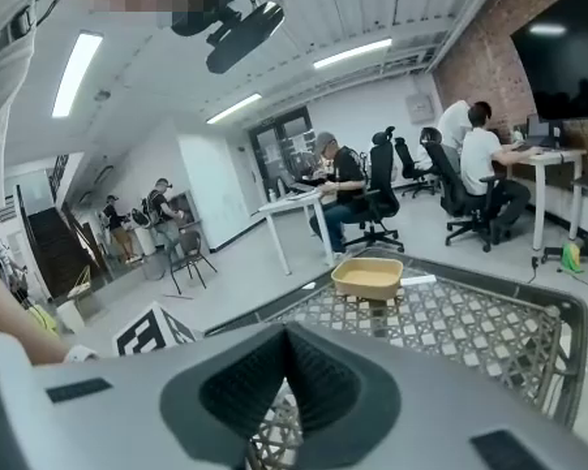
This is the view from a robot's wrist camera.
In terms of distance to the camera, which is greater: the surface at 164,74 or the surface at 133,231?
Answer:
the surface at 133,231
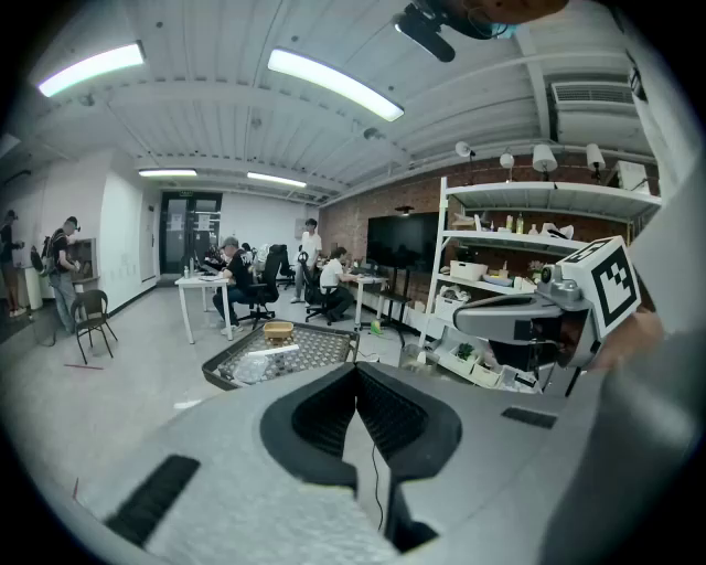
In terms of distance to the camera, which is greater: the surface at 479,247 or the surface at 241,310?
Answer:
the surface at 241,310
